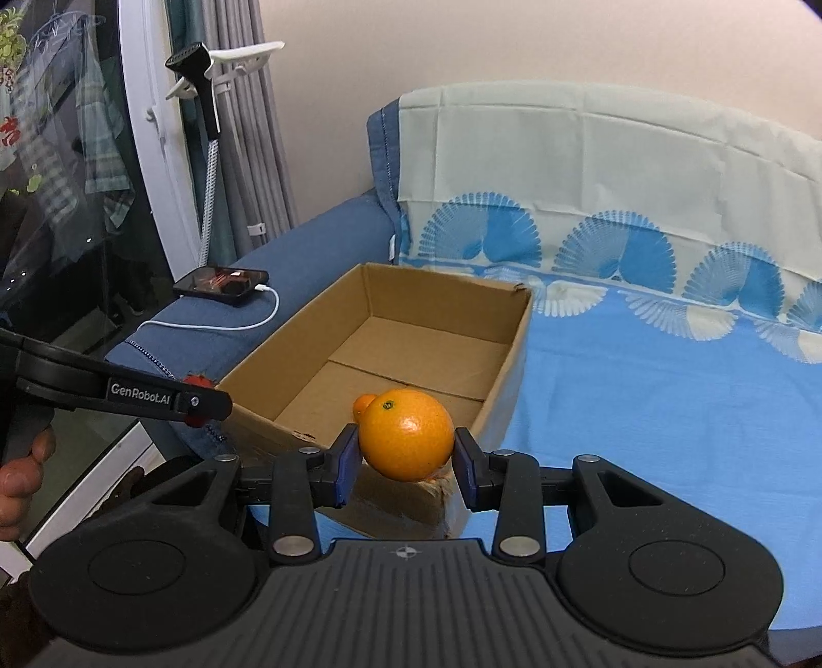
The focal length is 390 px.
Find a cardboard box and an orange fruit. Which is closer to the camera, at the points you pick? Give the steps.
Cardboard box: at (386, 328), depth ≈ 64.4 cm
Orange fruit: at (406, 430), depth ≈ 12.5 cm
Depths: 12.5 < 64.4
Answer: orange fruit
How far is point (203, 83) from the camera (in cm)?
66.0
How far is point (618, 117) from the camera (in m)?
0.583
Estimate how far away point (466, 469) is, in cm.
10.6
